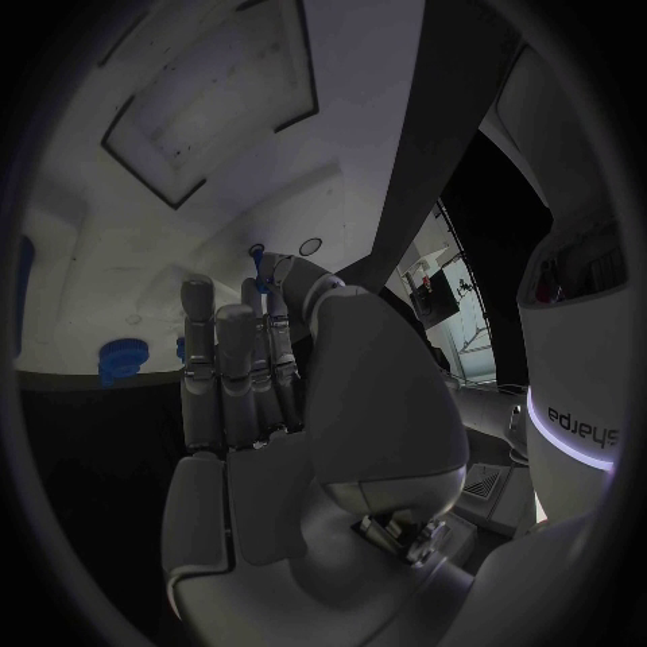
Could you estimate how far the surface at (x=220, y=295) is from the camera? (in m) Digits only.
0.156
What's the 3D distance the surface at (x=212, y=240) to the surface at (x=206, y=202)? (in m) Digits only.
0.027
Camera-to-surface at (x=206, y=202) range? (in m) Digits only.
0.079
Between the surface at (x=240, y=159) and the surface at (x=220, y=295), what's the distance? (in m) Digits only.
0.114
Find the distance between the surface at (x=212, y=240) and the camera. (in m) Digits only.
0.102
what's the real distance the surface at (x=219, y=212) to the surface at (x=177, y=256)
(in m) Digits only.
0.040
